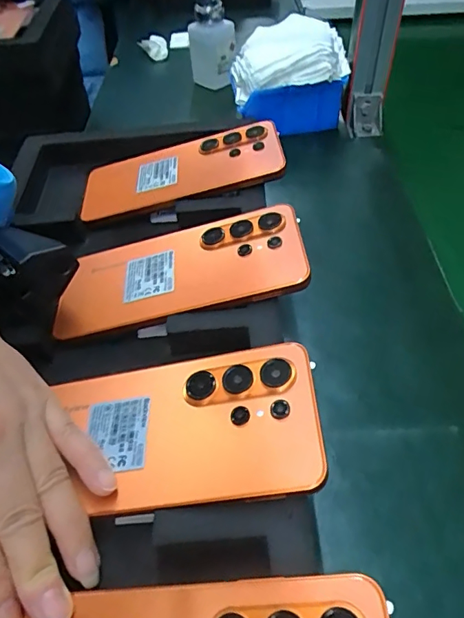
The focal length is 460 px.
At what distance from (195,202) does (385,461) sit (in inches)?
9.15

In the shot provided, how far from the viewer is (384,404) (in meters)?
0.34

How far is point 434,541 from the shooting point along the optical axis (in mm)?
279

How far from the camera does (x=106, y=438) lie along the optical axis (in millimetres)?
239

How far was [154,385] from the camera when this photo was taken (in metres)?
0.25

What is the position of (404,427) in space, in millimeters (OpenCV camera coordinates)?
(121, 83, 326)

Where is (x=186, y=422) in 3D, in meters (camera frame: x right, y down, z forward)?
(-0.023, 0.058, 0.234)

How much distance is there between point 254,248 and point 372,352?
0.14 m

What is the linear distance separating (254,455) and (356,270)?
0.27 m

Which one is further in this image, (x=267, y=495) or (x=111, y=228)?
(x=111, y=228)

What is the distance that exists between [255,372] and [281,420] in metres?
0.03

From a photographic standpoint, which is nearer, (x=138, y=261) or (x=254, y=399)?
(x=254, y=399)

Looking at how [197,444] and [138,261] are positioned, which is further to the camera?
[138,261]

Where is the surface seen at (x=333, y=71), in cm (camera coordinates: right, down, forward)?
(11.9, -27.8, 54.2)

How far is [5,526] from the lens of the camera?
19.5 centimetres

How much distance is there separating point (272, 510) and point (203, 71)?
0.67 meters

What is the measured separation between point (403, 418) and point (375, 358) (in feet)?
0.18

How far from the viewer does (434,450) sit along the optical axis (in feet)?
1.03

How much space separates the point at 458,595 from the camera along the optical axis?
0.848 feet

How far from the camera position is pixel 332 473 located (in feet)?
1.02

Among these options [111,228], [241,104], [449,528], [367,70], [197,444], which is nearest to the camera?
[197,444]

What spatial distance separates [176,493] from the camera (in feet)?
0.69

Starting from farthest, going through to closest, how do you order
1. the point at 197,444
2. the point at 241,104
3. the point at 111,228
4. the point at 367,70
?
the point at 367,70
the point at 241,104
the point at 111,228
the point at 197,444
